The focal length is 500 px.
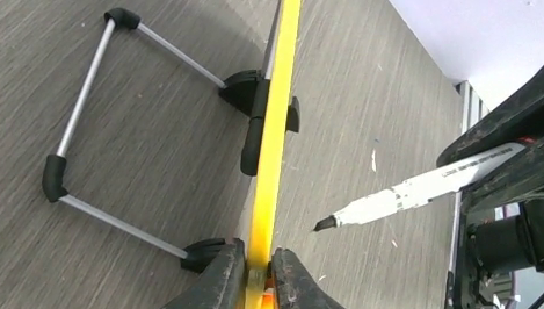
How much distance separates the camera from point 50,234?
0.268 m

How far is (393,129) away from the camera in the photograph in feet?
1.924

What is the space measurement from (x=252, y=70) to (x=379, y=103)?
0.715 feet

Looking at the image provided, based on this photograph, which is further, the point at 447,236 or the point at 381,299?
the point at 447,236

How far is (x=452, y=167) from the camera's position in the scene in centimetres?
16.8

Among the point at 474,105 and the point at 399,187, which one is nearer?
the point at 399,187

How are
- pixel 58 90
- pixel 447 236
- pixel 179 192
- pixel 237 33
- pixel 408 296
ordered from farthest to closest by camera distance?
pixel 447 236 > pixel 408 296 > pixel 237 33 > pixel 179 192 > pixel 58 90

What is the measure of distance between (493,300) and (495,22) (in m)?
0.393

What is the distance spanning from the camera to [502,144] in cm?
17.9

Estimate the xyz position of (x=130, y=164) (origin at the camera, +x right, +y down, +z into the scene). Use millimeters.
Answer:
(-91, 7, 320)

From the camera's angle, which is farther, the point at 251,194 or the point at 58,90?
the point at 251,194

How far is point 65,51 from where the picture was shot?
0.319 m

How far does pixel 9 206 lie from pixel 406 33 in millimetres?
589

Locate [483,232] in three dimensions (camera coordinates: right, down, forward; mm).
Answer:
(251, 94, 592)

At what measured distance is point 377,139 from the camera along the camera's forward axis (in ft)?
1.810

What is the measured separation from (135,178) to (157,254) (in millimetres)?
51

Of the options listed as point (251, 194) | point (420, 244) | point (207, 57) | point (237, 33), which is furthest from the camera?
point (420, 244)

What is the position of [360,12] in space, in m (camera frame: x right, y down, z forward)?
(0.108, -0.173, 0.633)

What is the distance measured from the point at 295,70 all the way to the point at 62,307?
31.1 cm

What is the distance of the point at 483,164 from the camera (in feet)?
0.557

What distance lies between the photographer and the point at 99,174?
30.2 centimetres

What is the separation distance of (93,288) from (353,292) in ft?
0.771

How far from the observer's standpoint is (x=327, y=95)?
514 millimetres
